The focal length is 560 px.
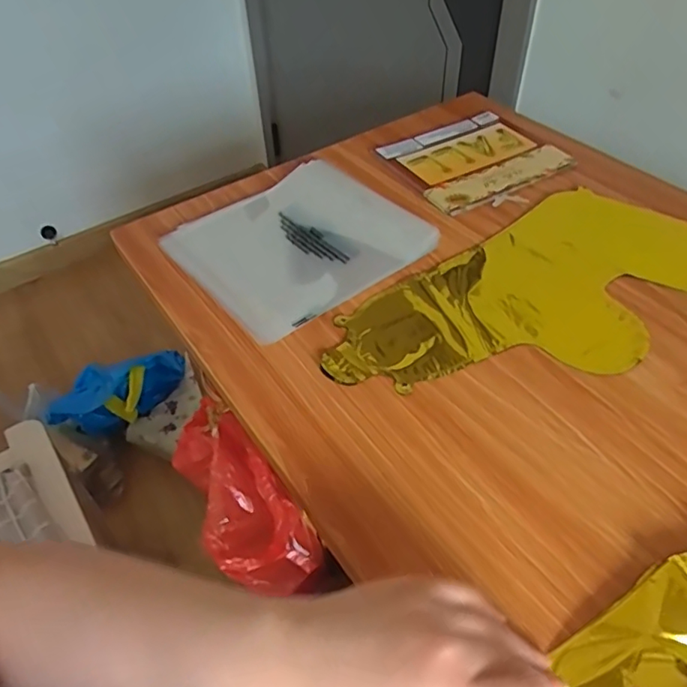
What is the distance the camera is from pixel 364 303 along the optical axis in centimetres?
53.1

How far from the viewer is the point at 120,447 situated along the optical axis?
50.13 inches

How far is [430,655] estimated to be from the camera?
0.872ft

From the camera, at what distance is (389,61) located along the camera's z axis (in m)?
1.639

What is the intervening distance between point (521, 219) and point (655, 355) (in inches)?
8.08

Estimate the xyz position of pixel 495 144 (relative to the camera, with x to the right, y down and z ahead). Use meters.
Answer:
(0.190, -0.249, 0.705)

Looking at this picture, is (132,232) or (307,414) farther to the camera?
(132,232)

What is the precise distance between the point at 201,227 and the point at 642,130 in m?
0.845

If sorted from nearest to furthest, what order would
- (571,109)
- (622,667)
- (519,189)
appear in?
(622,667) < (519,189) < (571,109)

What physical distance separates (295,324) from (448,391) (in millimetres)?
146

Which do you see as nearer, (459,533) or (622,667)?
(622,667)

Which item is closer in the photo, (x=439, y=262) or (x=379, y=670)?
(x=379, y=670)

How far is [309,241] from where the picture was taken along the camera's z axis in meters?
0.581

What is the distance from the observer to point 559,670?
1.039 feet

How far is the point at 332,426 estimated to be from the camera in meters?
0.427

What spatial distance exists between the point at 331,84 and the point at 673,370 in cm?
145.5

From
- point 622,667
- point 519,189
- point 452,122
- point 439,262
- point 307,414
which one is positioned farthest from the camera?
point 452,122

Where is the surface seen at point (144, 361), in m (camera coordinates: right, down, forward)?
(-0.448, 0.041, 1.266)

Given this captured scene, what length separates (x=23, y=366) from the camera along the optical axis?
173.3 centimetres

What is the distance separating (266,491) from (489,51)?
2.744 ft

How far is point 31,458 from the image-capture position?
2.800ft

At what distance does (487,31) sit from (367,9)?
748 mm

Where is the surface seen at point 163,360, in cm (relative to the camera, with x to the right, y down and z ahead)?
(-41.4, 3.9, 129.2)
